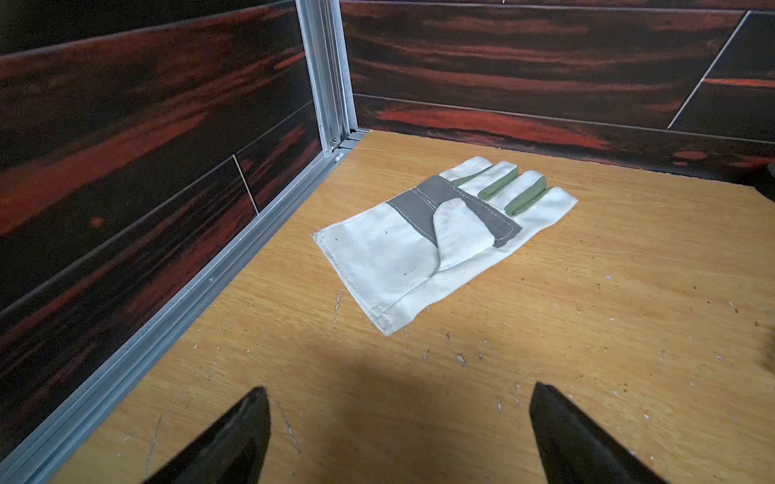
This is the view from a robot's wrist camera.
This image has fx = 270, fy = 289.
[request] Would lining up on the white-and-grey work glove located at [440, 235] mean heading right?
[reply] Yes
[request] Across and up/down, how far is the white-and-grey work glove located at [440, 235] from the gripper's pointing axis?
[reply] Right 4.3 cm / down 2.1 cm
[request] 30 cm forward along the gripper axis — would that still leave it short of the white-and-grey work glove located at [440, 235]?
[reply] No
